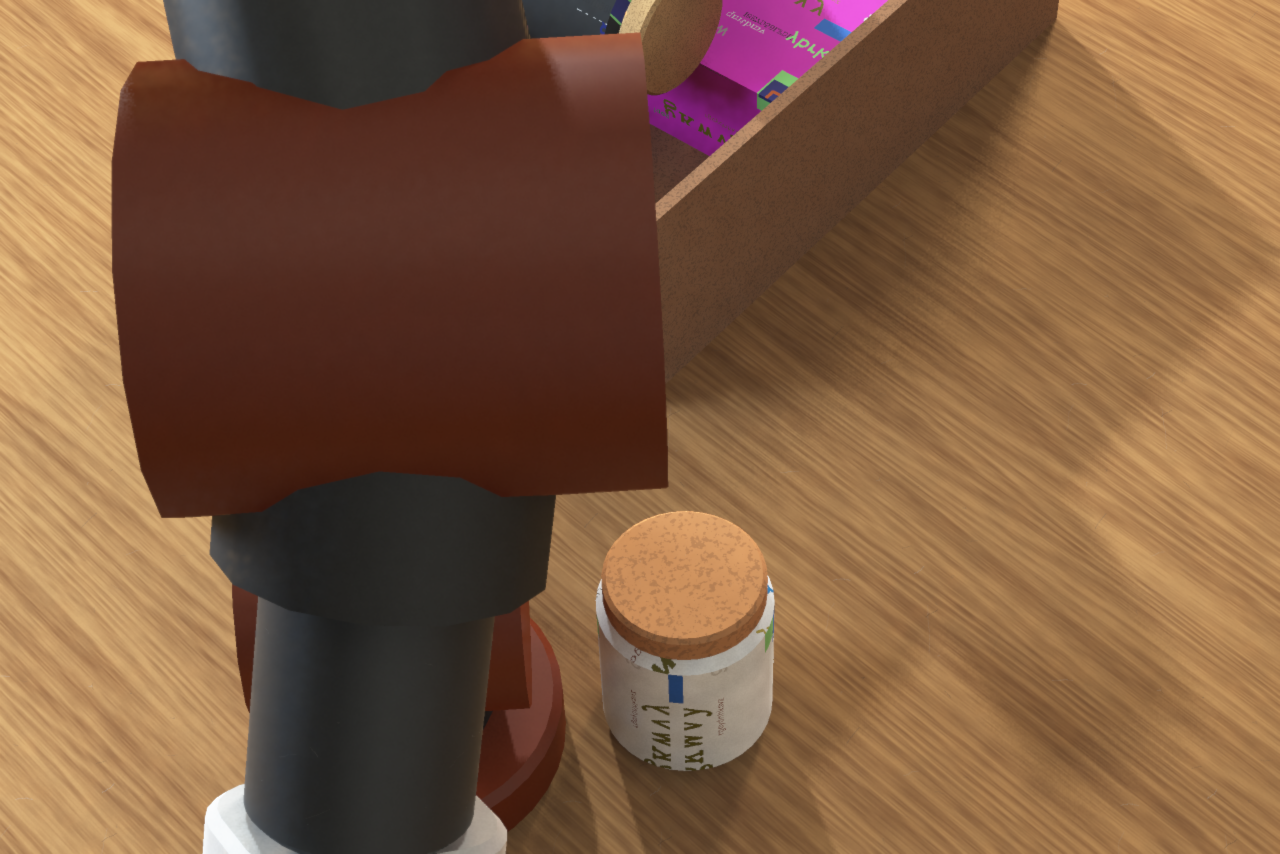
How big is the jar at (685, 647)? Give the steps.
True size ~ 11.9 cm
Opposite edges: (685, 511), (685, 770)
Size in the image = 770 - 511 = 259 px
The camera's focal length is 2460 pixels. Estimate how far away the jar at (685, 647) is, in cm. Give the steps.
Distance = focal length * true size / size in the image = 2460 * 11.9 / 259 = 113.0 cm
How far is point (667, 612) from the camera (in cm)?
104.2
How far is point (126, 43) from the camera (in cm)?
144.2
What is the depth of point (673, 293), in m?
1.216
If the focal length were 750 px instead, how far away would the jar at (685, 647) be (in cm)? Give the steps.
Distance = focal length * true size / size in the image = 750 * 11.9 / 259 = 34.5 cm
